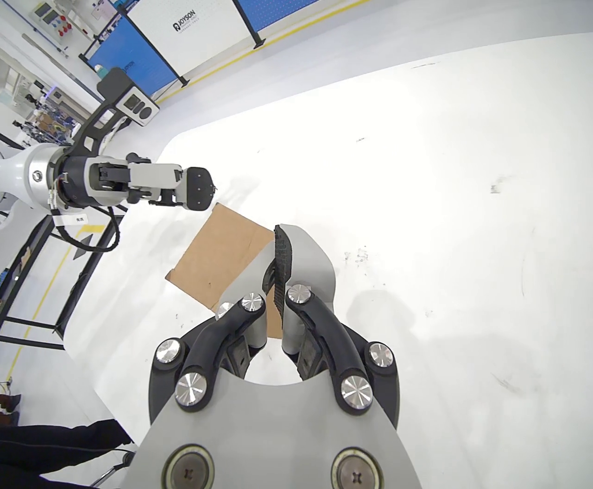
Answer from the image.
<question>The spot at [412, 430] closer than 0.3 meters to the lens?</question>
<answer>Yes.</answer>
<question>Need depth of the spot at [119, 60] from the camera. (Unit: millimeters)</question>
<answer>Approximately 2680 millimeters.</answer>
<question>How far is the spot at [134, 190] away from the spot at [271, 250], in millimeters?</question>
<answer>Approximately 170 millimeters.</answer>
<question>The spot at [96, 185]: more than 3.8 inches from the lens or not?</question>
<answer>Yes.</answer>
